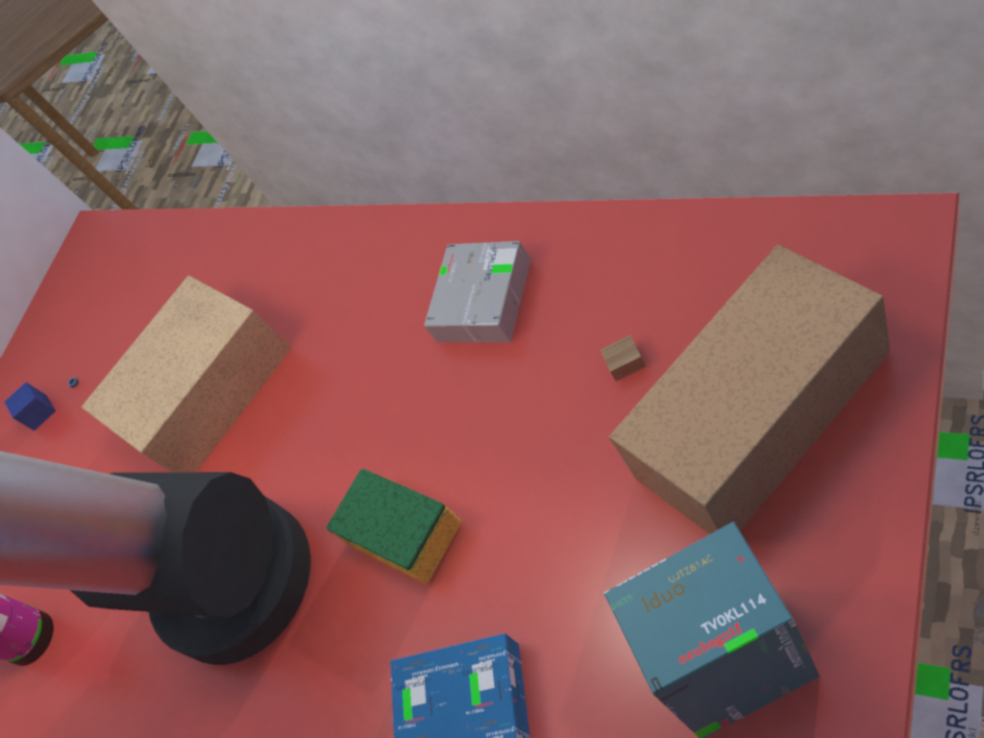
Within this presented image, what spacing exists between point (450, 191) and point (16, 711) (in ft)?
2.683

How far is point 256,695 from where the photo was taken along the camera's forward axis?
0.781m

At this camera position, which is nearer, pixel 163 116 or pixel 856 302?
pixel 856 302

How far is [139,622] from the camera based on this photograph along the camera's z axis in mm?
859

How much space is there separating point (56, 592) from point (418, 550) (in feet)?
1.255

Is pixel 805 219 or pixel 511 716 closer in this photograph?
pixel 511 716

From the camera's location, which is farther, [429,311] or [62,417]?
[62,417]

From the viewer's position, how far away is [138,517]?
0.684 meters

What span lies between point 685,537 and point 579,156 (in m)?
0.642

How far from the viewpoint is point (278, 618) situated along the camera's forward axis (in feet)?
2.573

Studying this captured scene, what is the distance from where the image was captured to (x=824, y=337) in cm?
66.5

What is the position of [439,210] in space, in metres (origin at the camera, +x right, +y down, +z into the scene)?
(-0.050, -0.151, 0.968)

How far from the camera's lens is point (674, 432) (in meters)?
0.672

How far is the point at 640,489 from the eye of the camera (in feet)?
2.441

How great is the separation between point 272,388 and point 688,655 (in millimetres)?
516

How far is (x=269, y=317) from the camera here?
3.227ft

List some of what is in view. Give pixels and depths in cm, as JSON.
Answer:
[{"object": "block", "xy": [623, 357], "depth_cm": 78.7}]

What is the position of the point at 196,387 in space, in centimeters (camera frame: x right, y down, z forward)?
(-25.8, 1.6, 88.3)
